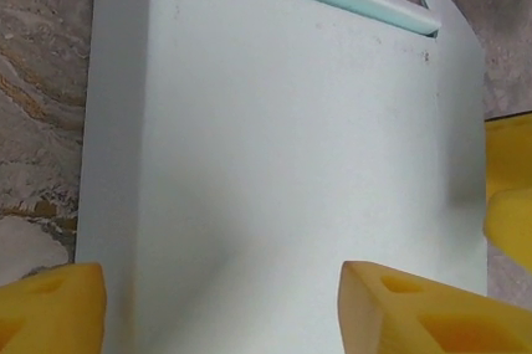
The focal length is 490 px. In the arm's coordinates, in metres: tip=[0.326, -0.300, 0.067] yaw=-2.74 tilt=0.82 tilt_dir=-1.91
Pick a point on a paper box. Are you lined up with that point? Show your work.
Paper box: pixel (282, 145)
Spot straight below the gripper: (193, 281)
Error right in the picture: about 0.025 m
Error up in the picture: about 0.028 m
Picture right, in the arm's axes = (cos(yaw), sin(yaw)) = (cos(-2.74), sin(-2.74)) = (-0.920, -0.391)
Picture up, in the arm's axes = (-sin(yaw), cos(yaw)) = (0.391, -0.920)
Move = error right * picture right + error up * picture up = 0.025 * (-0.920, -0.391) + 0.028 * (0.391, -0.920) = (-0.012, -0.036) m
Goal = tip + move = (0.326, -0.300) + (-0.012, -0.036) = (0.314, -0.336) m
Length of the move = sqrt((-0.012)^2 + (-0.036)^2) = 0.038 m
Lined up (within 0.02 m)? 0.038 >= 0.02, so no
